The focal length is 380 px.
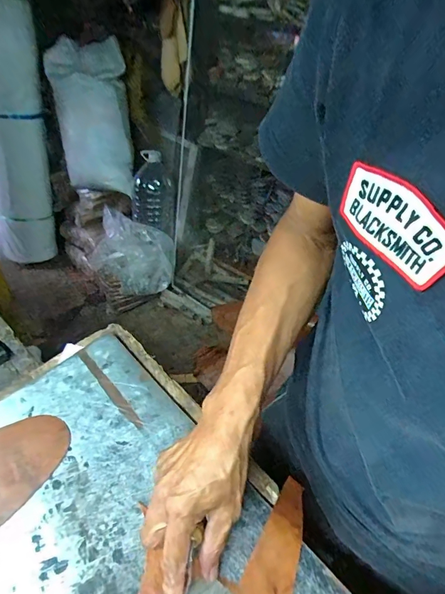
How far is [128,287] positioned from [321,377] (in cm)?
140.3

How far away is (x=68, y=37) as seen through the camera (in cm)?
153.4

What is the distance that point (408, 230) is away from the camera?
215 millimetres

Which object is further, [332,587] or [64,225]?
[64,225]

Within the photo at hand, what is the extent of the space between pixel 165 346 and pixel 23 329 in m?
0.56

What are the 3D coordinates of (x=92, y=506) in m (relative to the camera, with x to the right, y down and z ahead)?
(-0.130, 0.209, 0.382)

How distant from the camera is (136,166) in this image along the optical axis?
5.703 feet

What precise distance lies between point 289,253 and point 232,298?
4.535 ft

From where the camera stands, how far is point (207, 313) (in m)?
1.75

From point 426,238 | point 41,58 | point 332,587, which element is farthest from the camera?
point 41,58

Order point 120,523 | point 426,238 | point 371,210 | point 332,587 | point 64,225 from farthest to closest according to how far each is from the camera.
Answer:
point 64,225, point 120,523, point 332,587, point 371,210, point 426,238

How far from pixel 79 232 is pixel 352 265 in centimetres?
188.1

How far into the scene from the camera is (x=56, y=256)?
2.08 m

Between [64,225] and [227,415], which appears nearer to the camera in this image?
[227,415]

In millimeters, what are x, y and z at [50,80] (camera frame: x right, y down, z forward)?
(-732, -921, 1622)

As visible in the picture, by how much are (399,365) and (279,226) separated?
211 millimetres

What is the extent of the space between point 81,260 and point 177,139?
0.79 m

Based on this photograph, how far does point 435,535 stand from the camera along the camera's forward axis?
0.30 metres

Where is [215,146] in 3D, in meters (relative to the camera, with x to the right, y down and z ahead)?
(-0.028, -0.640, 1.626)

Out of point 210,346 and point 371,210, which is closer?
point 371,210

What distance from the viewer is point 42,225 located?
2.02 meters

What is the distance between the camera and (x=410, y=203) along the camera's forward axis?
210 millimetres

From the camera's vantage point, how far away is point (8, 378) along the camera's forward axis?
1.705 ft
